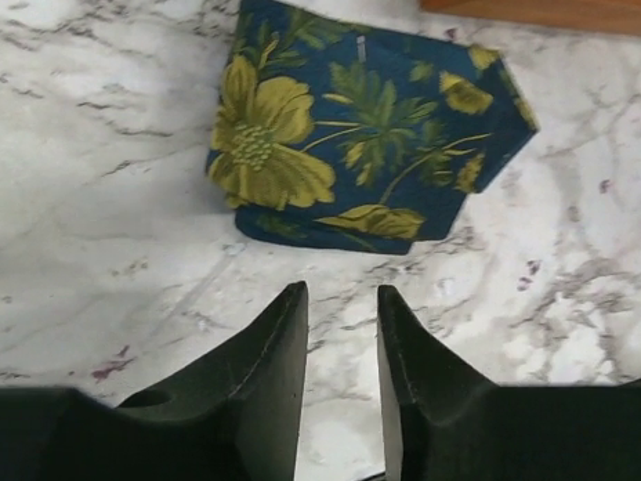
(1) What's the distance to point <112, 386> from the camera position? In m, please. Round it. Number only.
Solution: 0.19
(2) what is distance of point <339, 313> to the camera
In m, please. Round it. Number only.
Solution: 0.24
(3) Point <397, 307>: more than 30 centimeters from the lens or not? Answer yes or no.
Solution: no
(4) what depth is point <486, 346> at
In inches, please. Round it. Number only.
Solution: 11
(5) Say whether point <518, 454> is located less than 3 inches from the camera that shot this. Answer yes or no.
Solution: yes
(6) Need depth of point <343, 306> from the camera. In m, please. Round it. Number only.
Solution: 0.24
